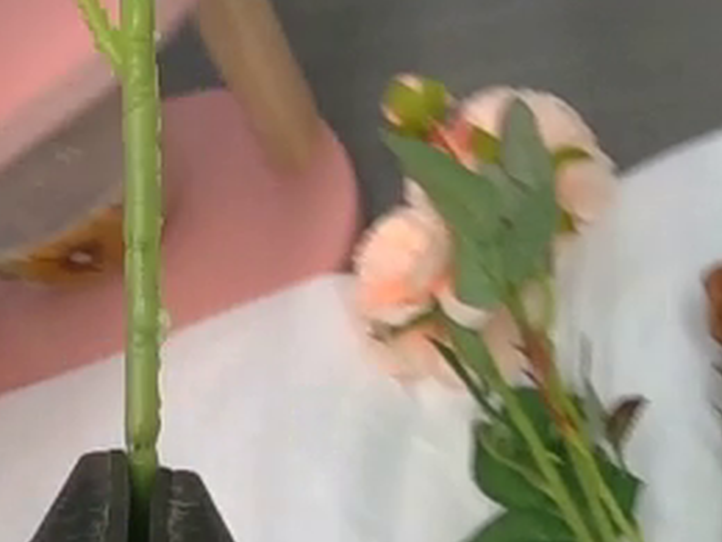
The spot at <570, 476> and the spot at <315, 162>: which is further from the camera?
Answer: My answer is the spot at <315, 162>.
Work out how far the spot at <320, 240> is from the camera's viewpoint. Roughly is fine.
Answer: Depth: 0.48 metres.
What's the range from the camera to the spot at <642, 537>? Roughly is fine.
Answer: I'd estimate 0.37 metres.
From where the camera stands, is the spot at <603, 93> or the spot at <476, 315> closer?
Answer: The spot at <476, 315>.
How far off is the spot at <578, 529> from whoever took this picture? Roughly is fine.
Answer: Estimated at 0.37 metres.
